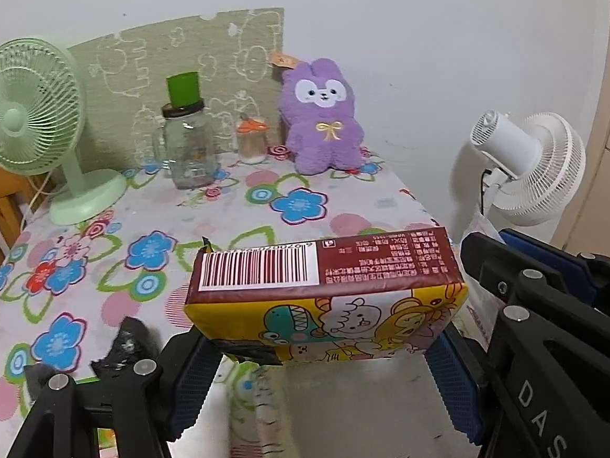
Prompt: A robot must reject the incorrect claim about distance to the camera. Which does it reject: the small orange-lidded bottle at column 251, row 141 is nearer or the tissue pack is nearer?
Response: The small orange-lidded bottle is nearer

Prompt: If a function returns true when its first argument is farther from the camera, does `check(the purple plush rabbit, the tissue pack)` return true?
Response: Yes

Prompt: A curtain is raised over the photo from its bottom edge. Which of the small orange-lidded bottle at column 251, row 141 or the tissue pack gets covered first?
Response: The tissue pack

